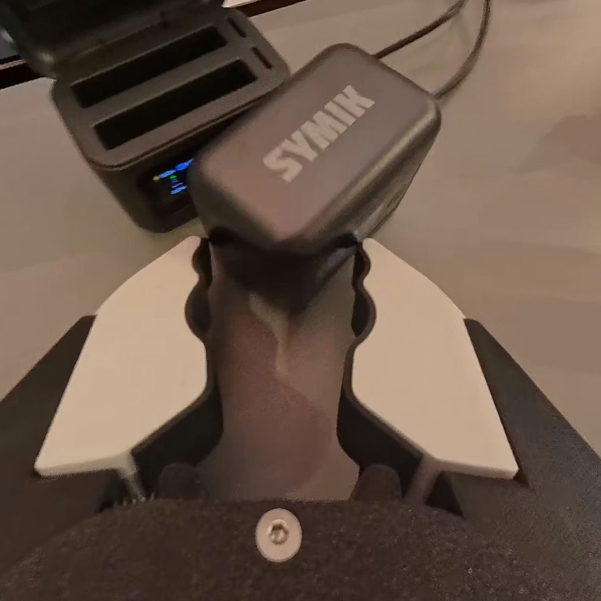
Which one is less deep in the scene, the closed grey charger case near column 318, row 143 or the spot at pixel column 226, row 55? closed grey charger case near column 318, row 143
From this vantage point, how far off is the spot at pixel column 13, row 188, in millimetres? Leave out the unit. 162
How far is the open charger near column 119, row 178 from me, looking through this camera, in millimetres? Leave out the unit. 118
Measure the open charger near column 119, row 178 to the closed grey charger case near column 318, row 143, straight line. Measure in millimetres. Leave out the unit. 65
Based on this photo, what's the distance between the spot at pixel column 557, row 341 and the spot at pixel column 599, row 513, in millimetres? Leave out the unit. 112
